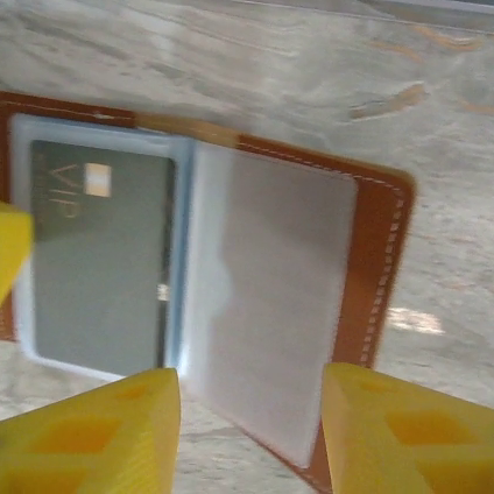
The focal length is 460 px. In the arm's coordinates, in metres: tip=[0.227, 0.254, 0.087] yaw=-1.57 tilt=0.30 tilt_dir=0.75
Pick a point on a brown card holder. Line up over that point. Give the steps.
Brown card holder: at (379, 249)
Going straight down, the gripper lands at: (282, 292)
Error right in the picture ≈ 0.029 m
Error up in the picture ≈ 0.012 m
Picture right, in the arm's axes = (cos(yaw), sin(yaw)) = (cos(-1.57), sin(-1.57)) = (0.001, -1.000)
Picture up, in the arm's axes = (-sin(yaw), cos(yaw)) = (1.000, 0.001)
Move = error right · picture right + error up · picture up = 0.029 · (0.001, -1.000) + 0.012 · (1.000, 0.001) = (0.012, -0.029) m
Target = tip + move = (0.227, 0.254) + (0.012, -0.029) = (0.239, 0.225) m
Length of the move = √(0.012² + (-0.029)²) = 0.031 m
Lined up already (within 0.02 m)? 0.031 ≥ 0.02, so no
